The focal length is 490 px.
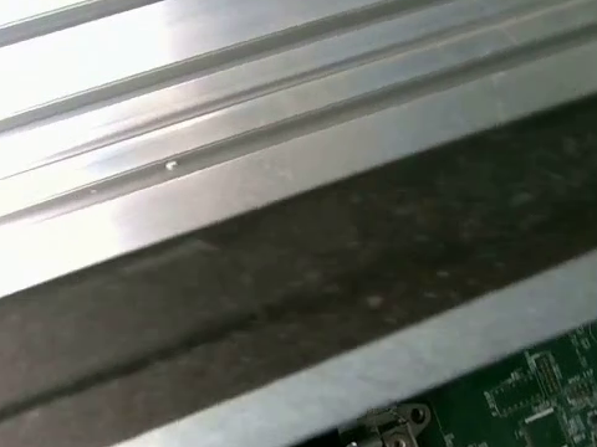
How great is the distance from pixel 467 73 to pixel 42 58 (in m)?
0.190

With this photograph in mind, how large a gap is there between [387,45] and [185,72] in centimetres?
9.2

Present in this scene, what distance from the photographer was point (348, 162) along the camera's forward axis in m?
0.220

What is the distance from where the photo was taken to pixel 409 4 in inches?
9.18

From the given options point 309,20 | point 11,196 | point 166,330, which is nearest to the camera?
point 166,330

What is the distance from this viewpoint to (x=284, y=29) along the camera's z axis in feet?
0.734

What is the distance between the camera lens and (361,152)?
0.221 m

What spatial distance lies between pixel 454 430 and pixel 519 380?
0.107 ft

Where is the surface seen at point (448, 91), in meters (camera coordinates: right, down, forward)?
(0.069, -0.061, 0.230)

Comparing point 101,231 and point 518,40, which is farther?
point 518,40

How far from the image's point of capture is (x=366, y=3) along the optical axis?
231 mm

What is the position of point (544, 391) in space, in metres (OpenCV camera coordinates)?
(0.097, 0.066, 0.195)

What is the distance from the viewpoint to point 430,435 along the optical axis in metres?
0.187

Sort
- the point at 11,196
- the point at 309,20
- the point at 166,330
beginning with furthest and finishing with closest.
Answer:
the point at 309,20 → the point at 11,196 → the point at 166,330

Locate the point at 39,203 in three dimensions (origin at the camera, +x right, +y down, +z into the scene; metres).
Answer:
(-0.110, -0.009, 0.203)

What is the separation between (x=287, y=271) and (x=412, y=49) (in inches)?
8.48

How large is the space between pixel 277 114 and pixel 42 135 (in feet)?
0.331

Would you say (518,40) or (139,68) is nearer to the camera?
(139,68)

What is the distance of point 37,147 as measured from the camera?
0.667ft

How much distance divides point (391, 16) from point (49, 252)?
0.186 meters

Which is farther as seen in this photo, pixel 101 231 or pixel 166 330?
pixel 101 231

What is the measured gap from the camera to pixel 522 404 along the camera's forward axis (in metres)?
0.193

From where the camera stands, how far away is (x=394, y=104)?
0.226 meters
